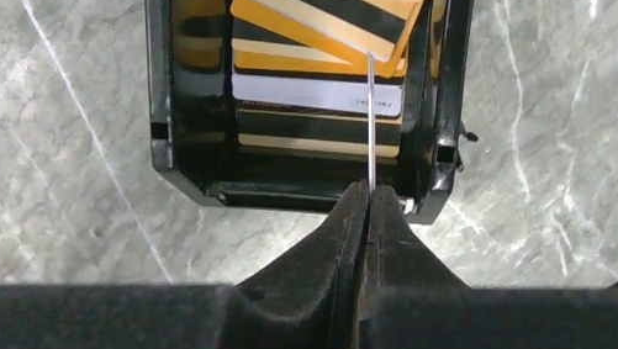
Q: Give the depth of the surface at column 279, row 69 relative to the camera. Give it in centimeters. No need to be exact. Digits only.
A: 27
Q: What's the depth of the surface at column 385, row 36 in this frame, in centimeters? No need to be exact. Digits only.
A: 25
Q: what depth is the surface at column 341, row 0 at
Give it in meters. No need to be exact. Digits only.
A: 0.25
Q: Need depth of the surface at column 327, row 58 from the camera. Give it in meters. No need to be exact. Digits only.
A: 0.26
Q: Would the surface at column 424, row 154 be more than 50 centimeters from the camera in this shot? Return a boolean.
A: false
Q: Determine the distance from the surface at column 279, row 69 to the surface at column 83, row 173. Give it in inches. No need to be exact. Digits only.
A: 5
